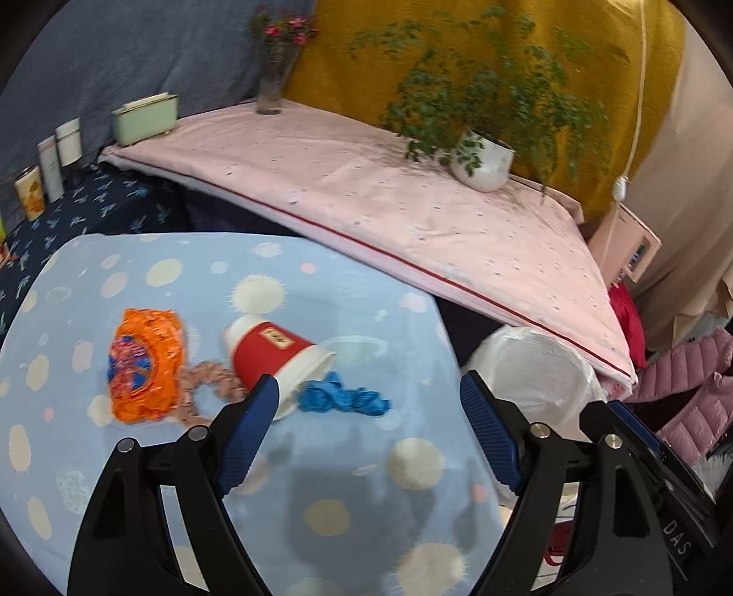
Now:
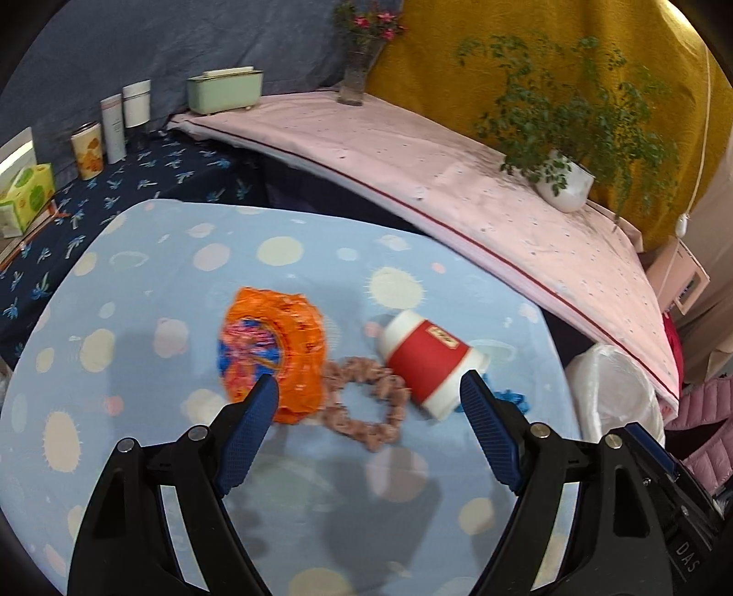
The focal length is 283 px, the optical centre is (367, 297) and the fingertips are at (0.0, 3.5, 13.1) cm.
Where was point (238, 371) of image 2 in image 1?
[121, 378]
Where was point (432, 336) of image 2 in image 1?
[264, 338]
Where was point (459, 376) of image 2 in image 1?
[290, 375]
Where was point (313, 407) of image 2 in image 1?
[164, 405]
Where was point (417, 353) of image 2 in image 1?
[250, 355]
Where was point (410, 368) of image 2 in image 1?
[244, 369]
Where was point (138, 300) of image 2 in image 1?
[63, 328]
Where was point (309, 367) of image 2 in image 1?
[167, 372]
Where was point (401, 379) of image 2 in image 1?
[238, 379]
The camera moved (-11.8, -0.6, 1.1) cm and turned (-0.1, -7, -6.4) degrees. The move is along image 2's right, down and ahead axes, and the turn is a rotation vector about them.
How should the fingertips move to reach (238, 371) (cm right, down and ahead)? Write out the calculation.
In image 1: (121, 378)
Lens distortion: too large to triangulate
Depth ≈ 20.3 cm
Right of the camera ≈ -10.3 cm
Down from the camera ≈ 5.8 cm
From the fingertips = (right, down, depth) − fingertips = (-10.3, 5.8, 20.3) − (0.0, 3.5, 13.1) = (-10.3, 2.3, 7.2) cm
Would the fingertips close on that exact spot? no
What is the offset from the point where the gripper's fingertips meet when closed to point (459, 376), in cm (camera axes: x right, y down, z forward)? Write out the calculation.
In image 1: (290, 375)
Lens distortion: too large to triangulate
Depth ≈ 20.7 cm
Right of the camera ≈ 7.2 cm
Down from the camera ≈ 6.1 cm
From the fingertips = (right, down, depth) − fingertips = (7.2, 6.1, 20.7) − (0.0, 3.5, 13.1) = (7.2, 2.6, 7.6) cm
Would the fingertips close on that exact spot? no
